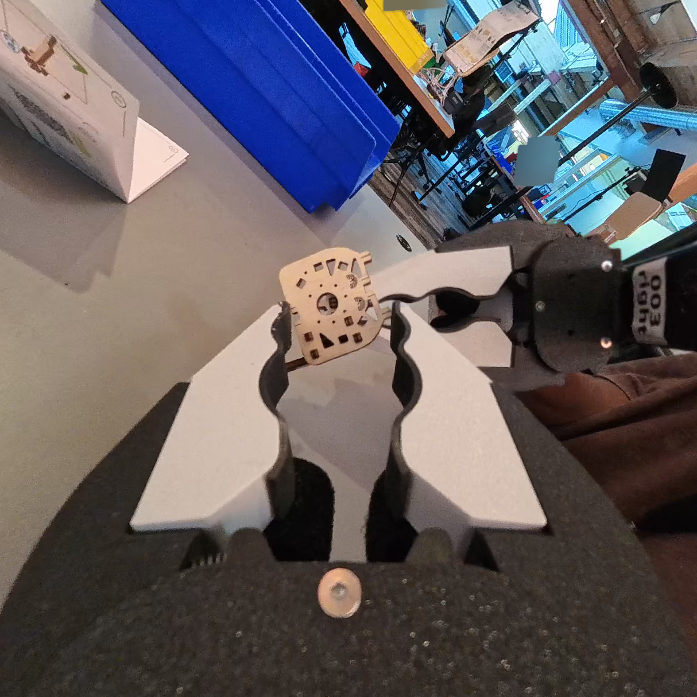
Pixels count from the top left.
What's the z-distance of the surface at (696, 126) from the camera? about 4.2 metres
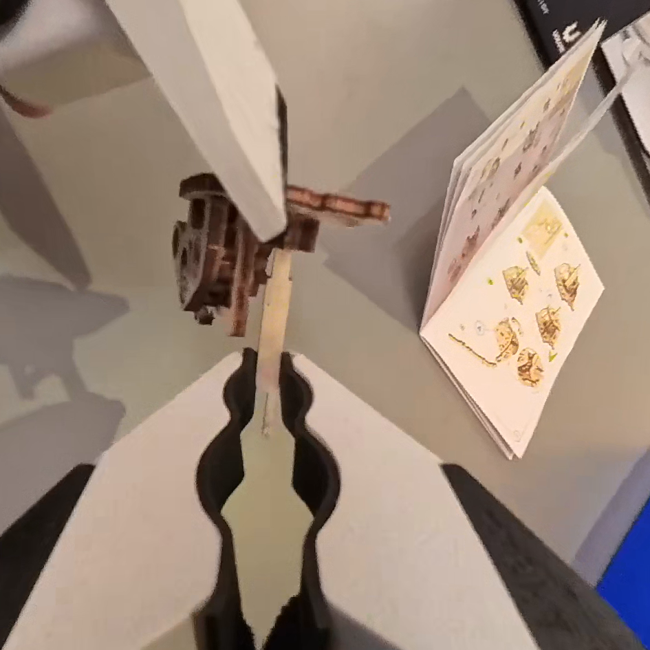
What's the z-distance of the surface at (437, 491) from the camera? about 0.1 metres
